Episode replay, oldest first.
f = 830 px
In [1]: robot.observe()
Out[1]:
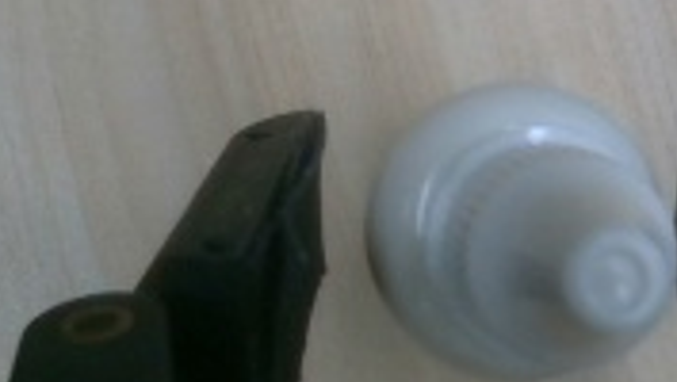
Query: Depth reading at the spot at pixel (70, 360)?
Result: Looks like 0.064 m.
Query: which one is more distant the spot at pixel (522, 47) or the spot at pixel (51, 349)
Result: I think the spot at pixel (522, 47).
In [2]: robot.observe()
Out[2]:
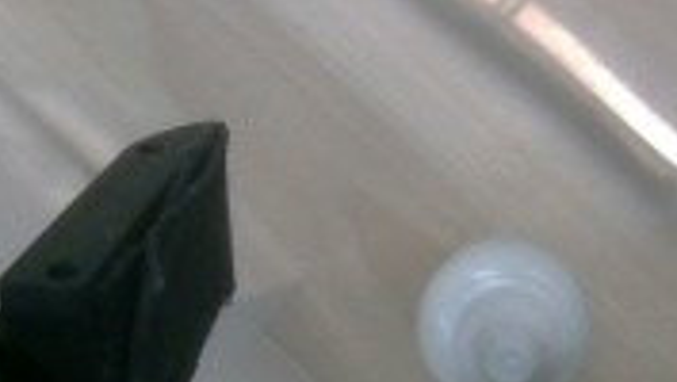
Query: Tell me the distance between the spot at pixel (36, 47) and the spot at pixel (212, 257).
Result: roughly 0.144 m
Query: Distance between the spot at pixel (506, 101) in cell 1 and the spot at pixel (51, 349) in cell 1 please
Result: Approximately 0.081 m.
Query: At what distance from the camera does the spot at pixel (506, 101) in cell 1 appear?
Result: The depth is 0.126 m.
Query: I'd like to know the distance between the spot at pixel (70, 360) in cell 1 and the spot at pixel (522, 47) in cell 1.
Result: I'd say 0.089 m.
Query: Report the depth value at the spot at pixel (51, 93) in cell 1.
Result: I'd estimate 0.135 m.
